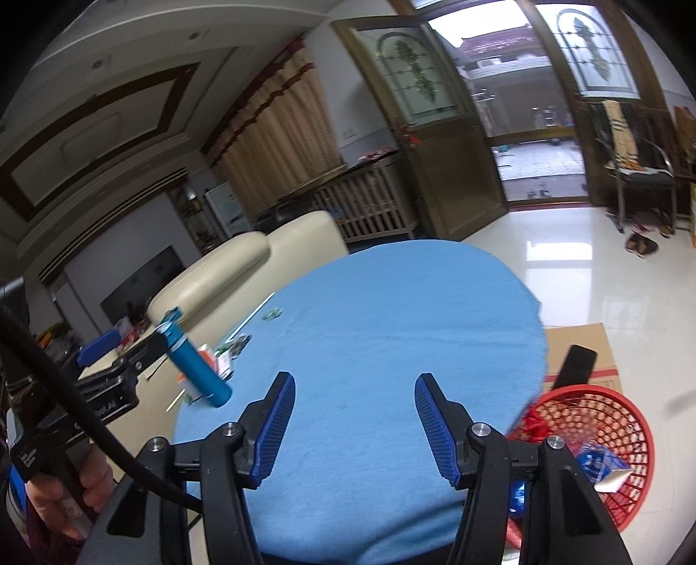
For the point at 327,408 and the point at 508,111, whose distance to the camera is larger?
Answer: point at 508,111
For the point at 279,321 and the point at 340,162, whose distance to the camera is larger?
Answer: point at 340,162
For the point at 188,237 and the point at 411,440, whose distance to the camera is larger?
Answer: point at 188,237
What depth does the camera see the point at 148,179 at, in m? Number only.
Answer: 3.28
